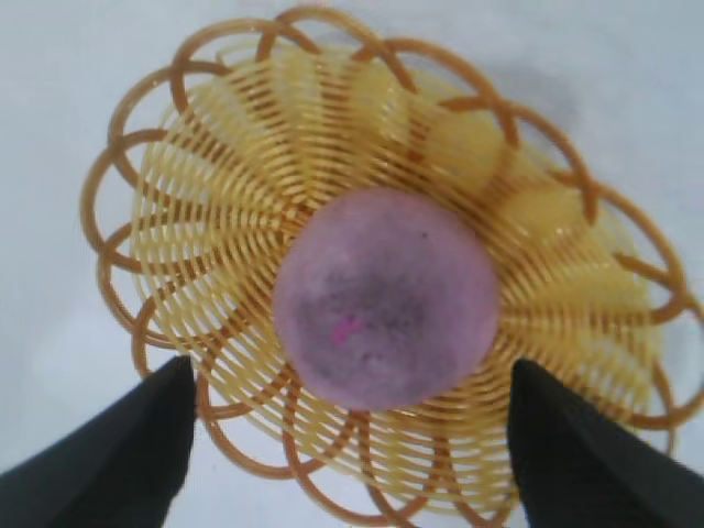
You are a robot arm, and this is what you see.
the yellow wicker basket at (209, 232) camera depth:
177 mm
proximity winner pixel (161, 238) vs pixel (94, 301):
pixel (161, 238)
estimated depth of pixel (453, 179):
163 mm
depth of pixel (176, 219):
172 mm
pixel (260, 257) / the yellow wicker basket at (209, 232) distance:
18 mm
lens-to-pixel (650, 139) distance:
173 mm
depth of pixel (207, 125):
162 mm
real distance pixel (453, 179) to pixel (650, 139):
63 mm
